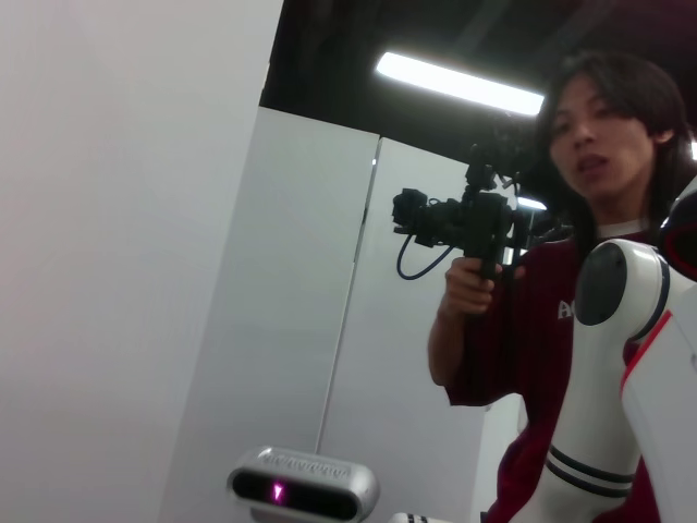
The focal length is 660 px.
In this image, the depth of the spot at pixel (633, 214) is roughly 3 feet.
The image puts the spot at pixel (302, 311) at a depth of 5 feet.
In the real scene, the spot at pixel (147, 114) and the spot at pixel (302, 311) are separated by 2 feet, point to point.
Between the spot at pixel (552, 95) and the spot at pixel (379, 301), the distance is 2 feet.
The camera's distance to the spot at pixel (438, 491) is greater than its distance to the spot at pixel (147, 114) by 2 feet.
